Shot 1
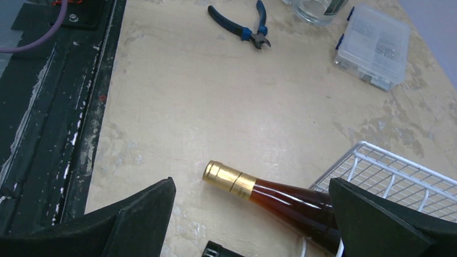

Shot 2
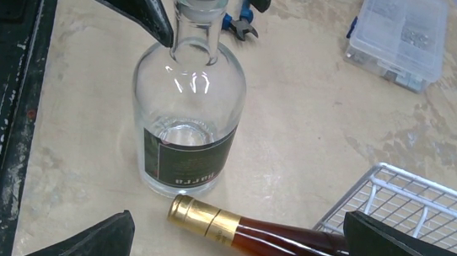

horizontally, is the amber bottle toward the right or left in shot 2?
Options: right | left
right
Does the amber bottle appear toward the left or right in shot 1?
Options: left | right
right
